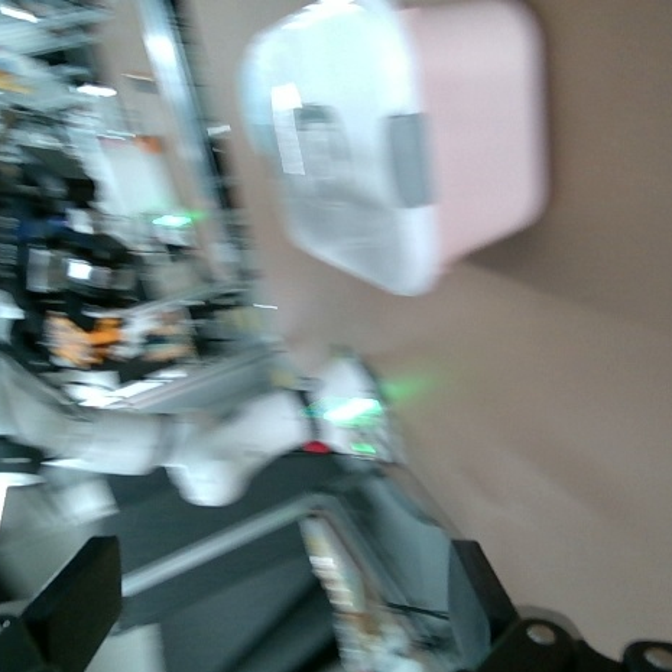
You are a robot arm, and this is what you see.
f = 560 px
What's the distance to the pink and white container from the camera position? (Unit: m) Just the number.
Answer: 0.418
